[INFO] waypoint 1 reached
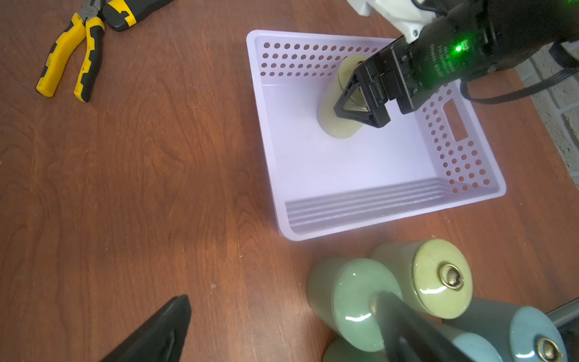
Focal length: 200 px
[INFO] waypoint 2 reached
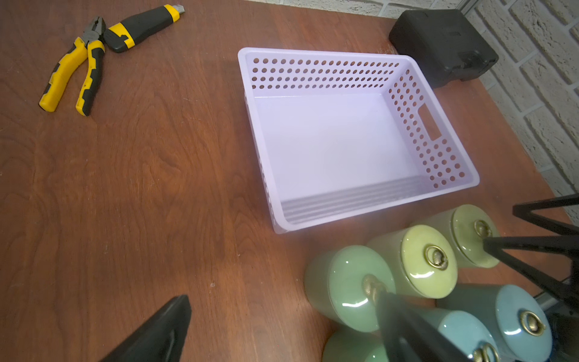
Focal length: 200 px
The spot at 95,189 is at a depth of 25.8 cm.
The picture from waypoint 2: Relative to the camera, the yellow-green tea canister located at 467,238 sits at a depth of 27.1 cm.
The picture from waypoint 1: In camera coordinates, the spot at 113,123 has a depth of 27.5 cm.
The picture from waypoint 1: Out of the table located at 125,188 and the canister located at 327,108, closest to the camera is the table.
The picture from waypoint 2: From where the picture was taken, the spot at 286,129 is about 35.9 cm away.
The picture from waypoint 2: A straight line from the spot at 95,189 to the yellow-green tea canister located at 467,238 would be 49.1 cm long.
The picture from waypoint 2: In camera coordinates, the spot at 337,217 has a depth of 23.3 cm.
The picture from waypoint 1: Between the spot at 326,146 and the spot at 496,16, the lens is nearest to the spot at 496,16.
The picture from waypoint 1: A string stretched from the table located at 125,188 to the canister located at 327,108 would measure 29.9 cm.
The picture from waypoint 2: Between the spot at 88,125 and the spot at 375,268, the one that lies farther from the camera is the spot at 88,125.
